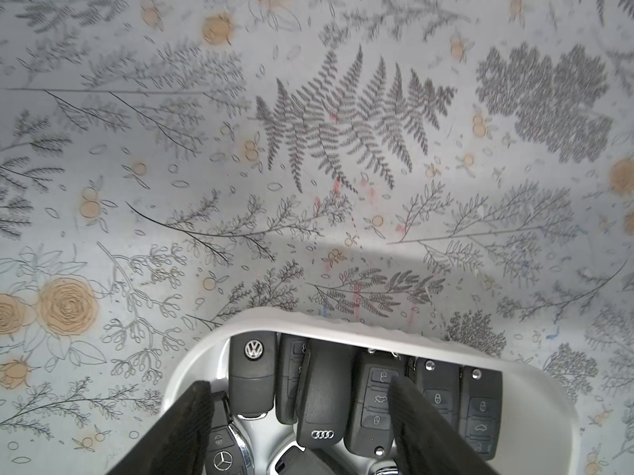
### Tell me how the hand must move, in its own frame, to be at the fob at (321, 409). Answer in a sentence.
The TCP reaches the fob at (321, 409) after a tool-frame translation of 1.7 centimetres right, 8.8 centimetres down and 4.9 centimetres forward.

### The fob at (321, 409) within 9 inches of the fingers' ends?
yes

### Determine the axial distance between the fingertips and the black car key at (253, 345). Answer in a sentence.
Along where the gripper points, the separation between its tips and the black car key at (253, 345) is 7.1 centimetres.

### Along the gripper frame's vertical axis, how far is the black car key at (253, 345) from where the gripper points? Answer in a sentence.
For the arm to point straight at the black car key at (253, 345), its up/down shift in gripper coordinates is 5.6 centimetres down.

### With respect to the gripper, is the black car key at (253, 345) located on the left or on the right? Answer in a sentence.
To bring the tool in line with the black car key at (253, 345), nudge it left.

